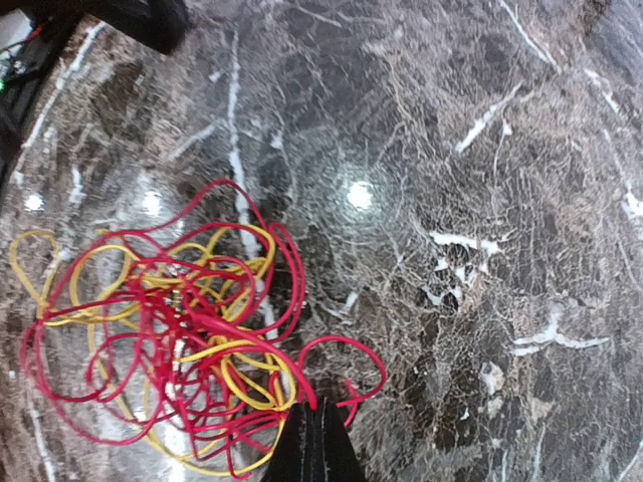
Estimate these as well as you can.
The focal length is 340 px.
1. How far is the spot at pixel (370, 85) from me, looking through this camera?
Roughly 19cm
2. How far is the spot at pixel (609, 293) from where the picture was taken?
Roughly 15cm
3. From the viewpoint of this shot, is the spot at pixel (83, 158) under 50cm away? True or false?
True
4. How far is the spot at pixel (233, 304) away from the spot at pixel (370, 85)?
Roughly 15cm
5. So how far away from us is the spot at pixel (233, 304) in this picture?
Roughly 15cm
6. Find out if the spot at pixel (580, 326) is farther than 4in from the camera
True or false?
True
